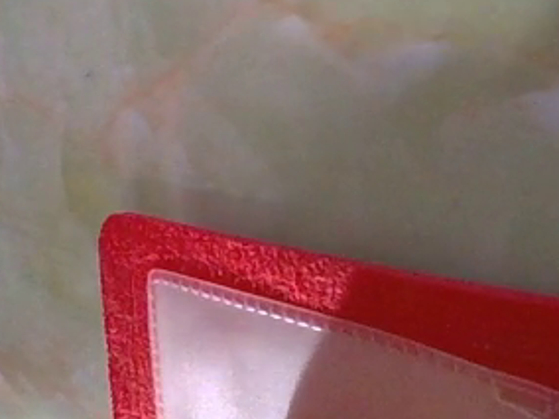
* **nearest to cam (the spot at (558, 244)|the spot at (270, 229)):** spot at (558, 244)
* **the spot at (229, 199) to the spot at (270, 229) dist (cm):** 0.8
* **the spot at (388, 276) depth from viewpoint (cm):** 8.0
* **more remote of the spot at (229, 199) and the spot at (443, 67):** spot at (229, 199)
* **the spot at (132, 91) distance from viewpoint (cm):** 10.7
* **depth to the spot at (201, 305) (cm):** 10.3
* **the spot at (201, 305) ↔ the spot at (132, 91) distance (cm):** 3.2
